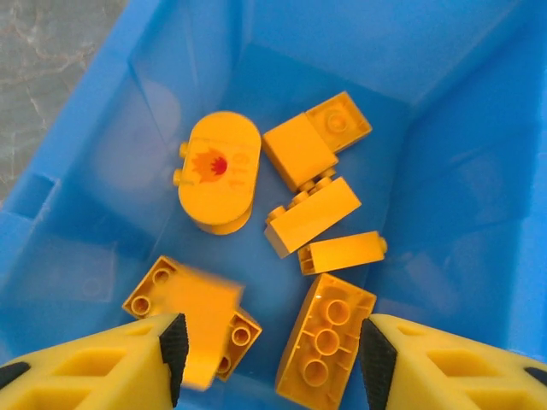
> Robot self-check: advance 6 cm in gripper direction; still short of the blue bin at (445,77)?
yes
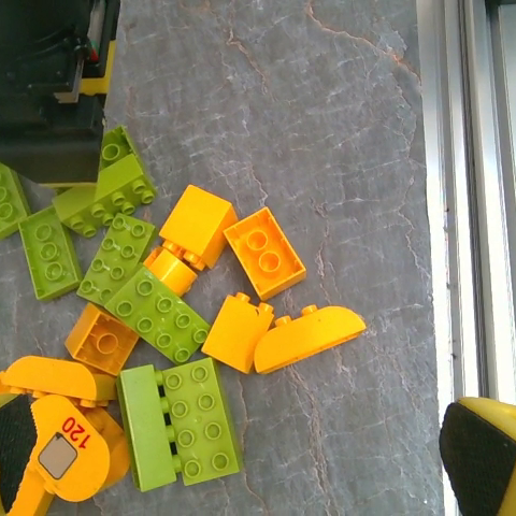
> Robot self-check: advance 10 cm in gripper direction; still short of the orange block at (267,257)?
yes
